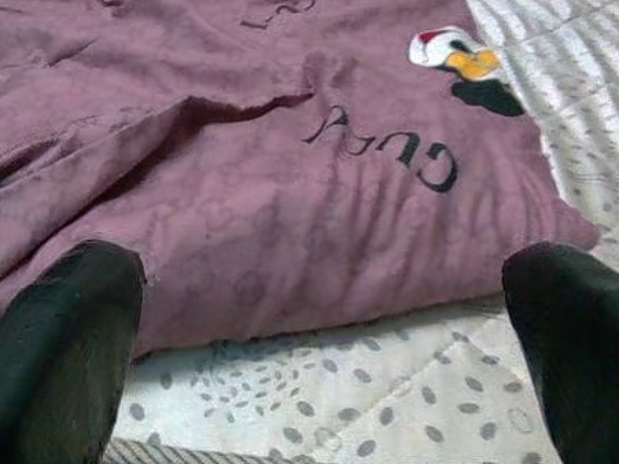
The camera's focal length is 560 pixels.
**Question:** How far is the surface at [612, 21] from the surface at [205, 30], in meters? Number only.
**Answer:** 0.407

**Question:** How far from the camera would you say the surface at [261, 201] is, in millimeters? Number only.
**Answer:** 227

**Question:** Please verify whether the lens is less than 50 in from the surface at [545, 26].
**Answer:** Yes.

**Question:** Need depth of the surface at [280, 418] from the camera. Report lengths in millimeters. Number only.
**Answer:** 225

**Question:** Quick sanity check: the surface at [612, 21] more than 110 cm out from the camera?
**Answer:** No.

